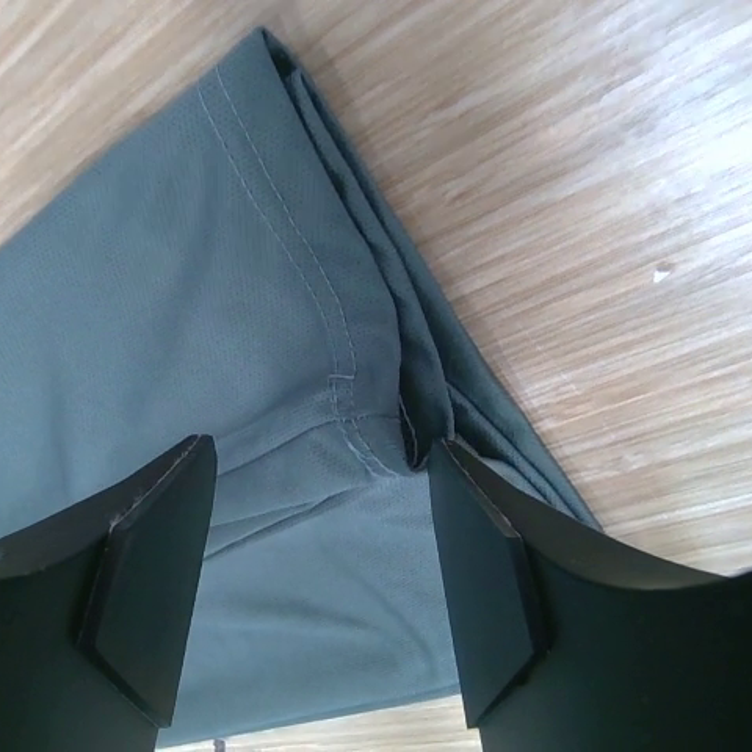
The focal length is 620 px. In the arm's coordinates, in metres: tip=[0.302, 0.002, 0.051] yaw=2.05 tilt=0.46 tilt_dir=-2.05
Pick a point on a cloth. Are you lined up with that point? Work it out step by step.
Cloth: pixel (224, 282)
Going straight down, the gripper lands at: (340, 407)
Gap right in the picture ≈ -0.039 m
Gap up in the picture ≈ 0.027 m
Picture right, in the arm's axes = (cos(yaw), sin(yaw)) = (cos(2.05), sin(2.05)) = (-0.461, 0.887)
Picture up, in the arm's axes = (-sin(yaw), cos(yaw)) = (-0.887, -0.461)
Move = gap right × picture right + gap up × picture up = -0.039 × (-0.461, 0.887) + 0.027 × (-0.887, -0.461) = (-0.006, -0.047) m
Goal = tip + move = (0.302, 0.002) + (-0.006, -0.047) = (0.296, -0.045) m
Length of the move = √((-0.006)² + (-0.047)²) = 0.047 m
Lined up (within 0.02 m)? 0.047 ≥ 0.02, so no
